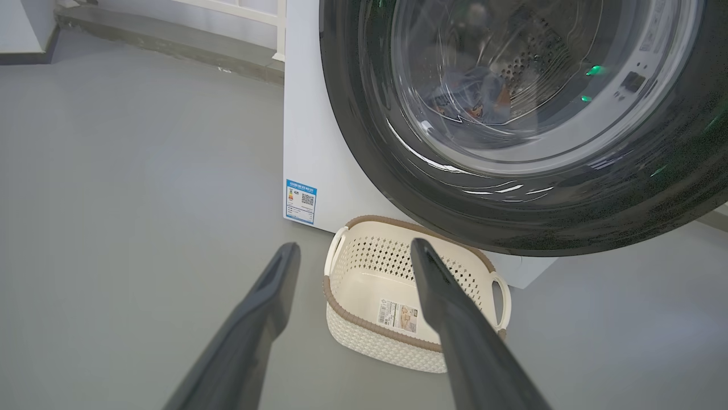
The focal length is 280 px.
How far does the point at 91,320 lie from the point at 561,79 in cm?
80.2

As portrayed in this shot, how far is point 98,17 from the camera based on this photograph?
1243 mm

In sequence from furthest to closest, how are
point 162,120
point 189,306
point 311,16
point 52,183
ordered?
point 162,120 → point 52,183 → point 189,306 → point 311,16

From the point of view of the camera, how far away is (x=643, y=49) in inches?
12.87

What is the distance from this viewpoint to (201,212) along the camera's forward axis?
631 millimetres

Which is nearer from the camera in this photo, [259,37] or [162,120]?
[162,120]

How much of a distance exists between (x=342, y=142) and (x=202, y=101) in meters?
0.809

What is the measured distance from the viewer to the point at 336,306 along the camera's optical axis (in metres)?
0.385

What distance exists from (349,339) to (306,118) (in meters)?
0.364

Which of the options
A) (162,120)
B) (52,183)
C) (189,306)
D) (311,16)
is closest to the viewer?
(311,16)

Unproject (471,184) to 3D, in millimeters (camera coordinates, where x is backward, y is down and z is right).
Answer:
(-436, -22, 176)

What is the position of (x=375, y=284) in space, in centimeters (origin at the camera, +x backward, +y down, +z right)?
(-57.9, 18.0, 3.3)

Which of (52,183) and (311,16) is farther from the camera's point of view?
(52,183)

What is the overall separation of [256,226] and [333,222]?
0.176 meters

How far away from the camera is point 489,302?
0.460 metres

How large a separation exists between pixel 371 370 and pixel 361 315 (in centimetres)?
9.2

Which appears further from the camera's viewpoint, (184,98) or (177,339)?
(184,98)

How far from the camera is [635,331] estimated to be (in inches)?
24.16

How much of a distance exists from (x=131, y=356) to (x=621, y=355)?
91.7cm

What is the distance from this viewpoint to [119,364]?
394 mm

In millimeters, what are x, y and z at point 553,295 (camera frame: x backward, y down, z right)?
(-647, 232, 463)

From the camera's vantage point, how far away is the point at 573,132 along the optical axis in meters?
0.403

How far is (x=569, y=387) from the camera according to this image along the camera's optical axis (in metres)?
0.489
